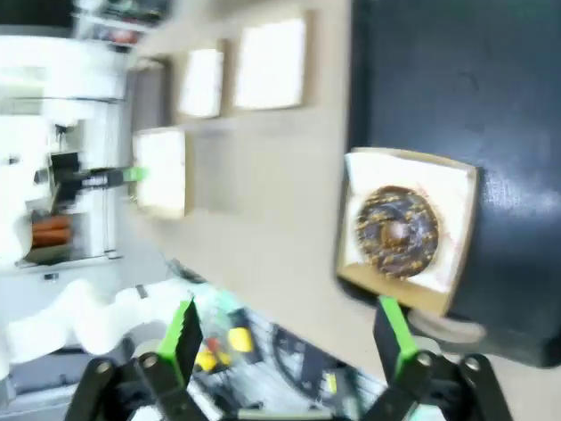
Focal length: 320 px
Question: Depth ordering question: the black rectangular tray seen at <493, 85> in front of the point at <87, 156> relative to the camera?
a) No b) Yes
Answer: b

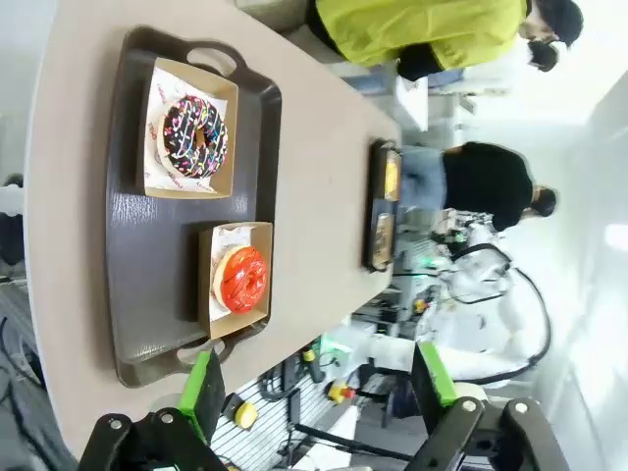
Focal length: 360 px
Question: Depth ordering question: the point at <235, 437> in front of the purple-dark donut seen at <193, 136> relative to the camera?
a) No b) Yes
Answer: a

